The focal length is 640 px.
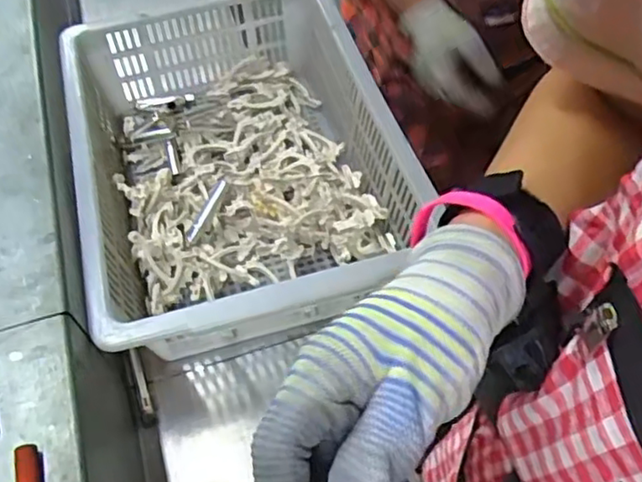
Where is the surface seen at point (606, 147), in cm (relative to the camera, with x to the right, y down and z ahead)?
(16.0, -5.3, 37.7)

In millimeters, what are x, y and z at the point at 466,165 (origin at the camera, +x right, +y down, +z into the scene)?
(233, -121, 1059)

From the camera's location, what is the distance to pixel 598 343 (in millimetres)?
280

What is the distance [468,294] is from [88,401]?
1.620 ft

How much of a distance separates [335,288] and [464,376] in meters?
0.357

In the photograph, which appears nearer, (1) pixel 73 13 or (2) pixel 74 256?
(2) pixel 74 256

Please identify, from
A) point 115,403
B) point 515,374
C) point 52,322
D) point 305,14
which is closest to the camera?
point 515,374

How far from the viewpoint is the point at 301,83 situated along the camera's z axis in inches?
36.57

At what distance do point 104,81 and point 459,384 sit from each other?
29.27 inches

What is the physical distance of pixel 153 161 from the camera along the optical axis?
0.858 metres

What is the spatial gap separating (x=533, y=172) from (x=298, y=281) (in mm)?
283

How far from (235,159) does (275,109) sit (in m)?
0.108

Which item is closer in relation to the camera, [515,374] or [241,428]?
[515,374]

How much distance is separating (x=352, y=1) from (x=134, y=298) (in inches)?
20.07

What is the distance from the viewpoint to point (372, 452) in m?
0.234

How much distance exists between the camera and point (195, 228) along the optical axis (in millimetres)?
749

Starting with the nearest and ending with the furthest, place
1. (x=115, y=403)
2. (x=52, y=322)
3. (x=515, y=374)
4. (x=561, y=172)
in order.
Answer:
(x=515, y=374) < (x=561, y=172) < (x=52, y=322) < (x=115, y=403)

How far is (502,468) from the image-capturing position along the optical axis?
1.339 feet

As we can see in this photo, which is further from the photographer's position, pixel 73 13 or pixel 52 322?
pixel 73 13

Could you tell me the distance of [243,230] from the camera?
2.588ft

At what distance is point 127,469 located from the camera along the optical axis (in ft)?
2.053

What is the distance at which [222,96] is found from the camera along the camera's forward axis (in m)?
0.919

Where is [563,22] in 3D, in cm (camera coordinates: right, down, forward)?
(12.1, -11.0, 33.3)
